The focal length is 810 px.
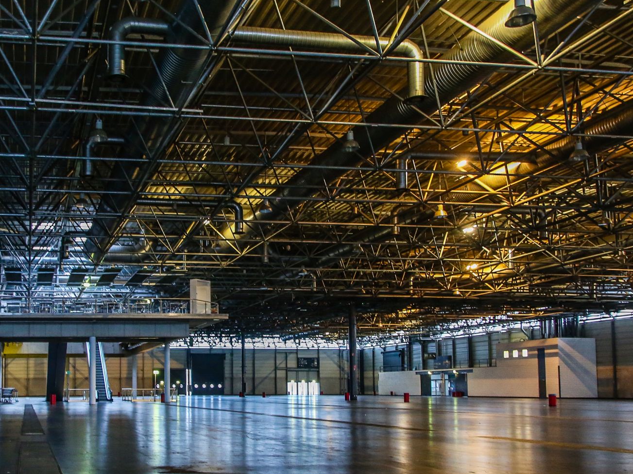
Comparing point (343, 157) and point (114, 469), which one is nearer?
point (114, 469)

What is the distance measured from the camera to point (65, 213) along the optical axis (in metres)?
34.2

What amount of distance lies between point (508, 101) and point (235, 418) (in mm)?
15671

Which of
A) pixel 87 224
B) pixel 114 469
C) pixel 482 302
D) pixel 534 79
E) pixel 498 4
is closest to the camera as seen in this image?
pixel 114 469

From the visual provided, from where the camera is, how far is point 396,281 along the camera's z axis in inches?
2090

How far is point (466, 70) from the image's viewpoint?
20257 mm

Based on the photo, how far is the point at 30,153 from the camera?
25519mm

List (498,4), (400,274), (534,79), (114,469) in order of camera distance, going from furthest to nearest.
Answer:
1. (400,274)
2. (534,79)
3. (498,4)
4. (114,469)

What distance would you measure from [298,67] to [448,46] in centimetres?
435

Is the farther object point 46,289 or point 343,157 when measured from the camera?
point 46,289

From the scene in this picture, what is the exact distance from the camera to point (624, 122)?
25.1 metres

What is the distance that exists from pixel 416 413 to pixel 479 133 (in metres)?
14.0

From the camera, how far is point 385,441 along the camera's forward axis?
745 inches

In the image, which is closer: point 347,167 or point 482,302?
point 347,167

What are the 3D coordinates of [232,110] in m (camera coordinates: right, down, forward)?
(-2.81, -4.26, 27.31)

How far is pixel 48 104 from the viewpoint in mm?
22068

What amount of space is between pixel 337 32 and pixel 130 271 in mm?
32994

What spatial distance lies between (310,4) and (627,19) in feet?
27.8

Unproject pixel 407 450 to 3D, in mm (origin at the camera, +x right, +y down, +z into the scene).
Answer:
(1848, 4350, 16500)

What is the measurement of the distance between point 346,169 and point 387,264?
83.2 feet

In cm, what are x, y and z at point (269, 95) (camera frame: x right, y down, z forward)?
(-152, -455, 2613)

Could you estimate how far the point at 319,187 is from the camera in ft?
102

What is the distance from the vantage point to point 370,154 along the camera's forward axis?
86.8 ft
